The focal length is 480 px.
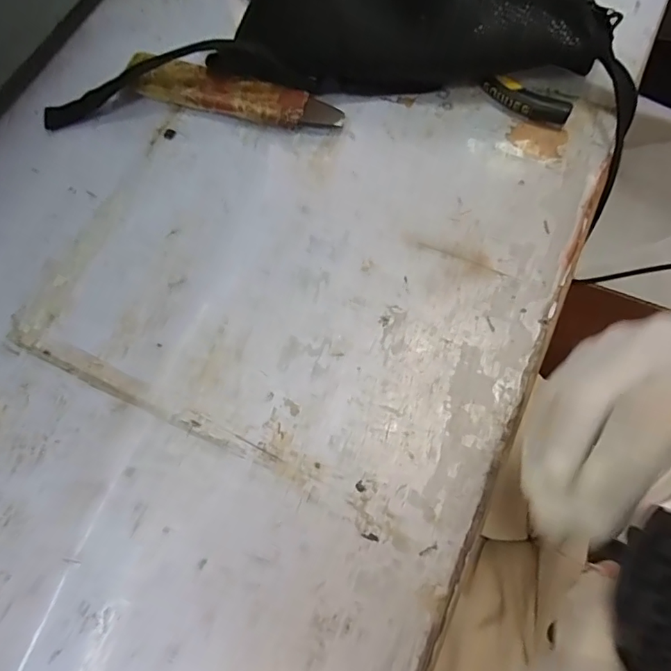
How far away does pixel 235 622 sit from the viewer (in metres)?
0.271

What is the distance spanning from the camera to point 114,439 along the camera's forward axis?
1.017ft

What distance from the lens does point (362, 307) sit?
333 mm

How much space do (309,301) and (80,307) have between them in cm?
16.3

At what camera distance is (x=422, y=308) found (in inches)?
12.99

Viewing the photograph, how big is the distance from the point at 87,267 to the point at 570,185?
361mm

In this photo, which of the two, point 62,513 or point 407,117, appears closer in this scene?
point 62,513

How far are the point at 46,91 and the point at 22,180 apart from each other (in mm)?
91

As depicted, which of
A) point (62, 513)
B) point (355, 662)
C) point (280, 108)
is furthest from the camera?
point (280, 108)

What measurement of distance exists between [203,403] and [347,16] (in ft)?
1.015

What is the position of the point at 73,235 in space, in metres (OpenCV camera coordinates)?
(-0.198, -0.075, 0.363)

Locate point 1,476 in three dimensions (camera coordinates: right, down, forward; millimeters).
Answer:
(-211, 89, 303)

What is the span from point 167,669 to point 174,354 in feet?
0.601

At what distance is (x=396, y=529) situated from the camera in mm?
284

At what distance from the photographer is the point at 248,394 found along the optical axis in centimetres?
31.6

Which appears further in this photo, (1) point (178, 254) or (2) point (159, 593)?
(1) point (178, 254)

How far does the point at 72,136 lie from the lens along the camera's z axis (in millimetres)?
391

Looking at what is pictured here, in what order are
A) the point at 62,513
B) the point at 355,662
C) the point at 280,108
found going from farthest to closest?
the point at 280,108
the point at 62,513
the point at 355,662

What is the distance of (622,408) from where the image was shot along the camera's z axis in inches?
6.99

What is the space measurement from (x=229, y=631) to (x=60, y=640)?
94 mm

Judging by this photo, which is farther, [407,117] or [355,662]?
[407,117]

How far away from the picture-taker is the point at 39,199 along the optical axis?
375 millimetres

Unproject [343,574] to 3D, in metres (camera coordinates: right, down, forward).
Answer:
(0.005, 0.138, 0.278)
